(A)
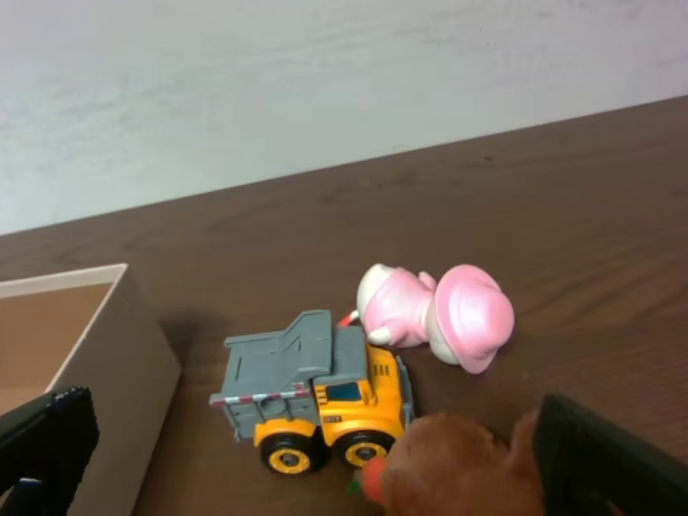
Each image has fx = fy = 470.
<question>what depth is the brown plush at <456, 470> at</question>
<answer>approx. 7.1 inches</answer>
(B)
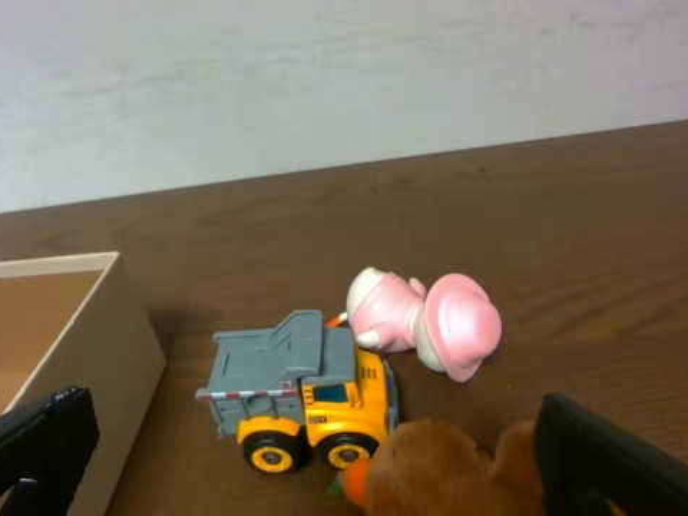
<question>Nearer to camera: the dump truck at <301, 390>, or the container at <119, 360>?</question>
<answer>the dump truck</answer>
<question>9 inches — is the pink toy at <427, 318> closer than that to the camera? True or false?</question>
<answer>false</answer>
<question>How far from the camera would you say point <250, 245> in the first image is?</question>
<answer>approx. 18.9 inches</answer>
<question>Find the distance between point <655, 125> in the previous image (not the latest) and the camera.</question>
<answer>approx. 21.6 inches</answer>
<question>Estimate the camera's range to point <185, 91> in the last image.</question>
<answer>approx. 21.4 inches</answer>
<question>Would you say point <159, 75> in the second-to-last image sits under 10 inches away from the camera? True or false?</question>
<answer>false</answer>
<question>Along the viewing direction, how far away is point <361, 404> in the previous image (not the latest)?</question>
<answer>approx. 9.3 inches</answer>
